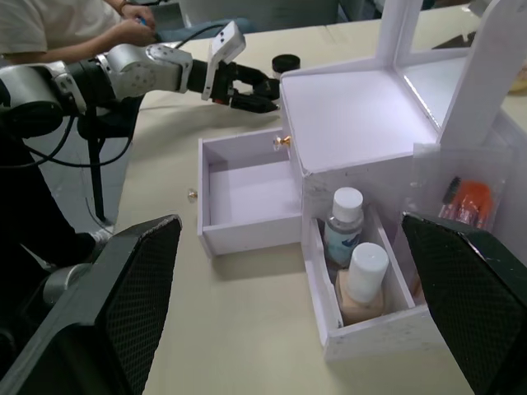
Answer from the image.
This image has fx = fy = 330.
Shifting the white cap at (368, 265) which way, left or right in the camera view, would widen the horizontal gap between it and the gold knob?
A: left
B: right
B
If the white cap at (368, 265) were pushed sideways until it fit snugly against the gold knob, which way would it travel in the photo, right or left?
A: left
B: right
A
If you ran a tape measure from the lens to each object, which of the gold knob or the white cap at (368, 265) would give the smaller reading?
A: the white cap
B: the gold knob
A
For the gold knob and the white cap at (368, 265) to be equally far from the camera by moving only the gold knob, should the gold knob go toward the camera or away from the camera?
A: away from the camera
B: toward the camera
B
